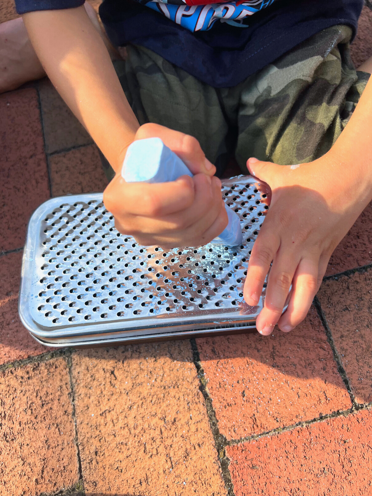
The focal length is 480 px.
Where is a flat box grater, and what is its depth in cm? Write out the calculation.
Location: (134, 277)
Endpoints: (20, 282), (265, 284)
Apparent size = √((265 - 20)² + (284 - 282)²) = 245 px
Actual size ≈ 18.9 cm
Depth = focal length · actual size / apparent size = 480 · 18.9 / 245 = 37.0 cm
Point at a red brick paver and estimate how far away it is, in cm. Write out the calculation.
Location: (271, 379)
Endpoints: (207, 385), (337, 372)
Apparent size = √((337 - 207)² + (385 - 372)²) = 131 px
Actual size ≈ 11.1 cm
Depth = focal length · actual size / apparent size = 480 · 11.1 / 131 = 40.7 cm
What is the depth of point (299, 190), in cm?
37.0
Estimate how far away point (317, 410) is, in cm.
40.1
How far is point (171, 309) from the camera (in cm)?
35.9
